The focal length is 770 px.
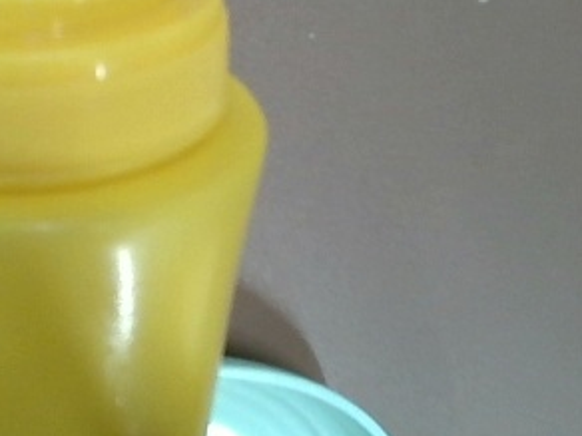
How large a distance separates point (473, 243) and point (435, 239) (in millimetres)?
16

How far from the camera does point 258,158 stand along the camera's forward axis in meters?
0.197

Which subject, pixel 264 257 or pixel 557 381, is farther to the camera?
pixel 557 381

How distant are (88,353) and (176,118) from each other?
87 millimetres

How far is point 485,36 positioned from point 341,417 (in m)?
0.111

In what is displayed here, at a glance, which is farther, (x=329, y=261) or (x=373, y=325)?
(x=373, y=325)

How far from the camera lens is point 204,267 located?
130 millimetres

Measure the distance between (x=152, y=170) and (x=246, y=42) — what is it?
91 mm

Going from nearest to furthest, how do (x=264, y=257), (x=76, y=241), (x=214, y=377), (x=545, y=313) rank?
1. (x=76, y=241)
2. (x=214, y=377)
3. (x=264, y=257)
4. (x=545, y=313)

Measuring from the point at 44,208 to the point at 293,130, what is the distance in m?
0.120

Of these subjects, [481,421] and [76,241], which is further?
[481,421]

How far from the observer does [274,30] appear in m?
0.183

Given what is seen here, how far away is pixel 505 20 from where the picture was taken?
219 mm

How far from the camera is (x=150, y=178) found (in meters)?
0.096

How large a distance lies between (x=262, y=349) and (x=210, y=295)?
3.47 inches

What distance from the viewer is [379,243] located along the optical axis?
0.758 ft

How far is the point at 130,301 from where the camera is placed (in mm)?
93

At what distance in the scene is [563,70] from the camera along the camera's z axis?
0.240 metres

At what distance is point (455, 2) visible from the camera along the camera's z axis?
208mm

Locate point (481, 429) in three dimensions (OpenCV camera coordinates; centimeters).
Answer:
(6.7, 7.6, 29.9)

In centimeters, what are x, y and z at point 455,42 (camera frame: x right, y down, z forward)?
(4.3, -4.7, 21.3)

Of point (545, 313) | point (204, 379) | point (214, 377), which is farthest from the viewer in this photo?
point (545, 313)

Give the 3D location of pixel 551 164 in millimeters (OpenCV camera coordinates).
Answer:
(80, -17, 255)
